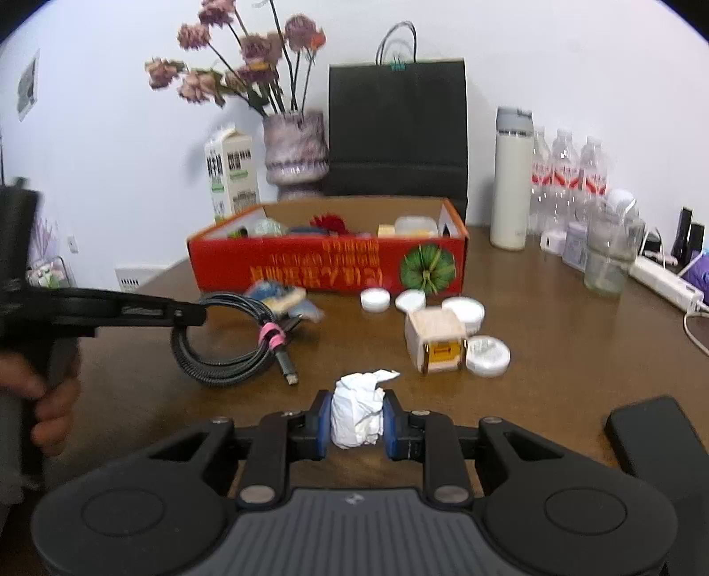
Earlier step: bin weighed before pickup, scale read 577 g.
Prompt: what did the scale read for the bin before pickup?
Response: 577 g

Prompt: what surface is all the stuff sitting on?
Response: It's sitting on a brown wooden tabletop.

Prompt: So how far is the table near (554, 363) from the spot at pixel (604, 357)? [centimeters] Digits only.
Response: 6.1

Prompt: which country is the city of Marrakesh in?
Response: Morocco

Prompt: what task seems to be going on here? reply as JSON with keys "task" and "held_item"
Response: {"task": "picking up and tidying items on the table", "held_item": "crumpled white tissue-like piece"}

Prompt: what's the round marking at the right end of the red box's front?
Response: a green, leaf-like circular design

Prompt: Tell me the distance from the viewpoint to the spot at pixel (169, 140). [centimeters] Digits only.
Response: 72.6

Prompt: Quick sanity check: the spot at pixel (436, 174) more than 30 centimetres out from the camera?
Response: yes

